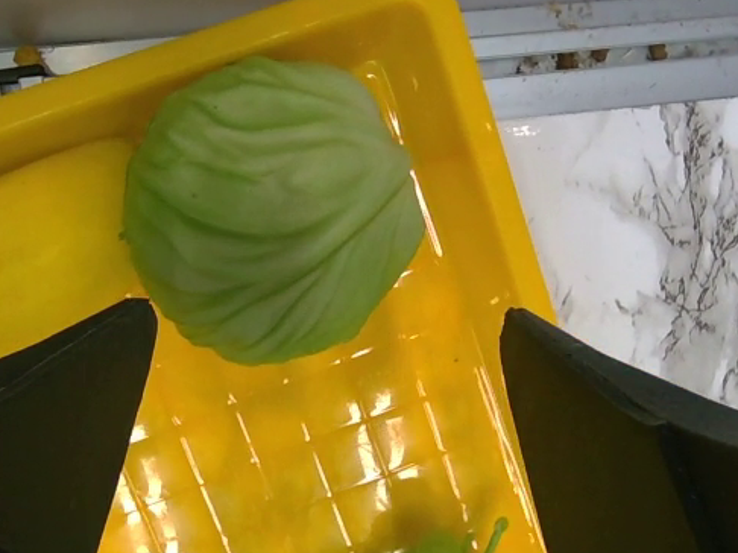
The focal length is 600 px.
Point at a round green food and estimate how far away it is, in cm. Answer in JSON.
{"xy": [274, 222], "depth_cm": 15.7}
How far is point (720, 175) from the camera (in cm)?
27.5
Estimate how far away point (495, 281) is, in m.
0.218
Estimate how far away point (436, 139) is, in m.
0.221
